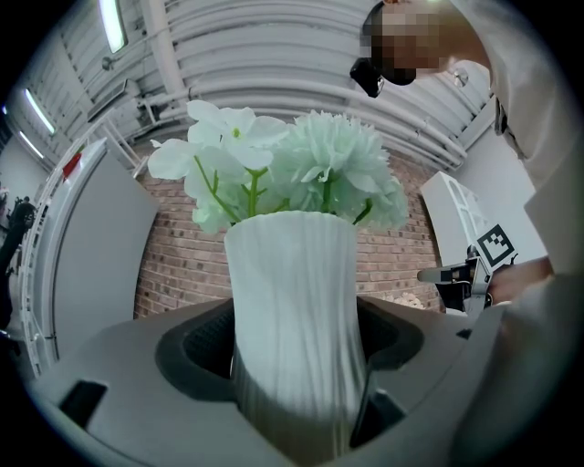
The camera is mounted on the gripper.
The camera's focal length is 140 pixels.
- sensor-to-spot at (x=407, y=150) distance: 128.9 centimeters.
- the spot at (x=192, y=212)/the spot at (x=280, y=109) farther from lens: The spot at (x=280, y=109).
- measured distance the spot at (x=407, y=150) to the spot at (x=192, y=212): 234.9 centimeters.
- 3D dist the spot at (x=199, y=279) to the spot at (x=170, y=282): 20.5 centimeters.
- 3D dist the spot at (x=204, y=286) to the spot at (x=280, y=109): 152.4 centimeters.
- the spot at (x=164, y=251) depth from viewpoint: 67.3 centimeters.
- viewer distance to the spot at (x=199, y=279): 64.6 centimeters.
